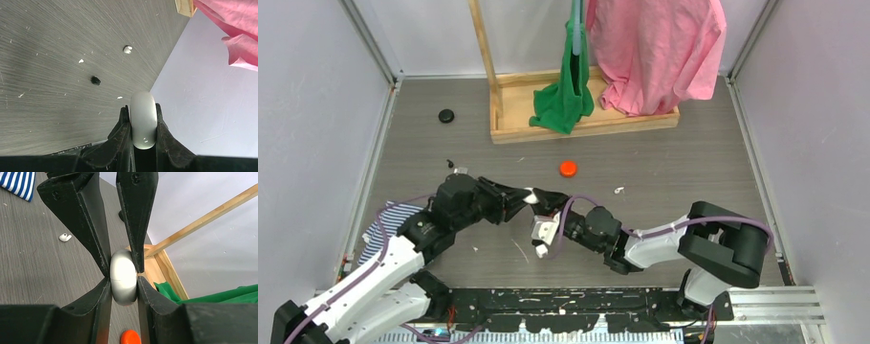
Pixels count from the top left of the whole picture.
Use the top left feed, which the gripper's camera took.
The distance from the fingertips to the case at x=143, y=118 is 2 cm.
